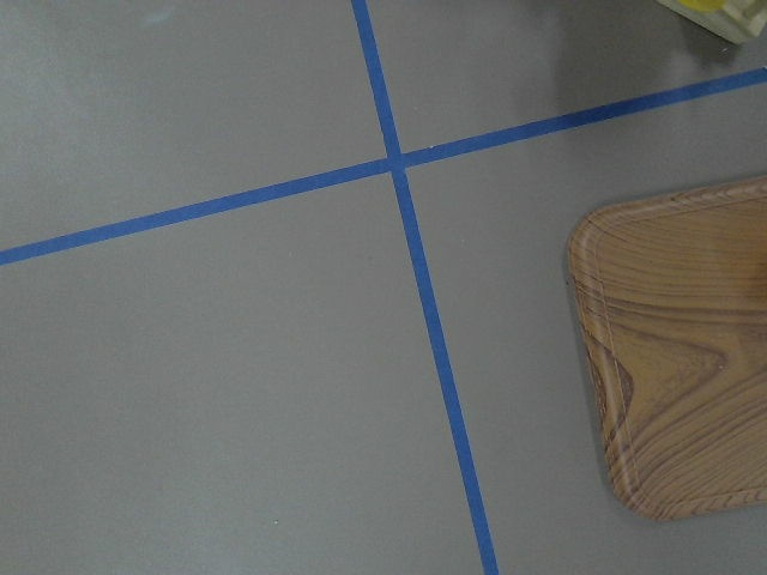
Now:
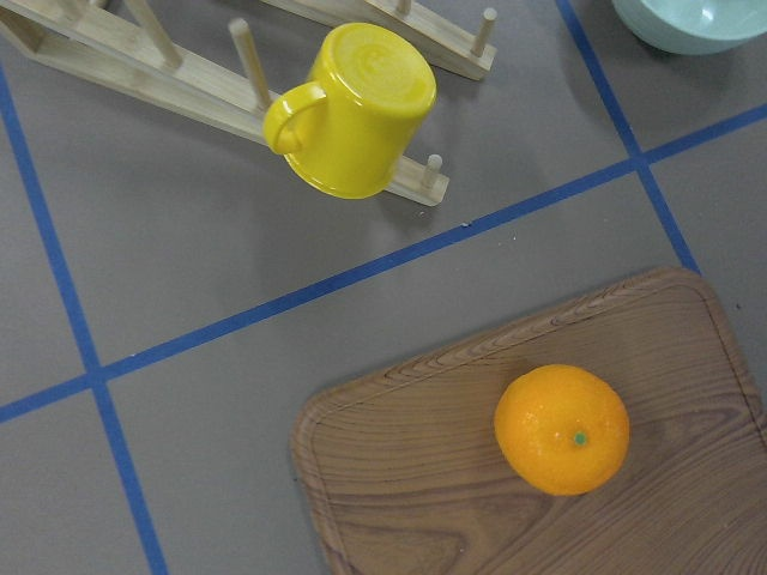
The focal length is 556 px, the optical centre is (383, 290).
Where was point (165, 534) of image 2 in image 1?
[443, 311]
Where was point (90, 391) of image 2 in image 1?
[390, 174]
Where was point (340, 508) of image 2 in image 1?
[614, 311]
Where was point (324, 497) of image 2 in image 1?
[600, 299]
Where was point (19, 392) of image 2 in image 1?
[326, 165]
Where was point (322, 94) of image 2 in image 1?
out of view
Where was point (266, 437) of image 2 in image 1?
[544, 241]
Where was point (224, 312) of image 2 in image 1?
[520, 119]
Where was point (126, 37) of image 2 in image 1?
out of view
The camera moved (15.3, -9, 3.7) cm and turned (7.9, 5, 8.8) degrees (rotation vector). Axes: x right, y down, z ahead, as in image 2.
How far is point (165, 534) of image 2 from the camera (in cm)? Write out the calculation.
Match in image 1: (443, 311)
Lens distortion: small
With the camera's turn undone = (443, 311) rotated by (-7.9, -5, -8.8) degrees = (403, 382)
Parallax in x = 403 − 165 = 238 px
Pixels from centre = 403 − 383 = 20 px
Depth = (focal length × move right − pixels from centre × move ahead) / parallax = (556 × 15.3 − 20 × 3.7) / 238 = (8506.8 − 74) / 238 = 8432.8 / 238 = 35.4 cm
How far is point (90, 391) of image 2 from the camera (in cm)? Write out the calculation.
Match in image 1: (390, 174)
Lens distortion: small
With the camera's turn undone = (390, 174) rotated by (-7.9, -5, -8.8) degrees = (330, 256)
Parallax in x = 330 − 90 = 240 px
Pixels from centre = 330 − 383 = -53 px
Depth = (focal length × move right − pixels from centre × move ahead) / parallax = (556 × 15.3 − (-53) × 3.7) / 240 = (8506.8 − (-196.1)) / 240 = 8702.9 / 240 = 36.3 cm
